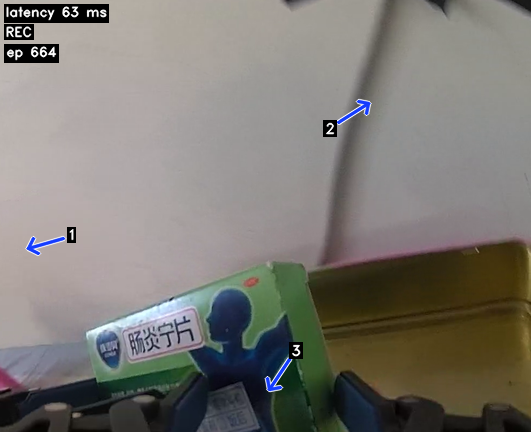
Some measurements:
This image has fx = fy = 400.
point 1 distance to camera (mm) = 380
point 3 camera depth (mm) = 116
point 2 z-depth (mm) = 240
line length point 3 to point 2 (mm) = 188
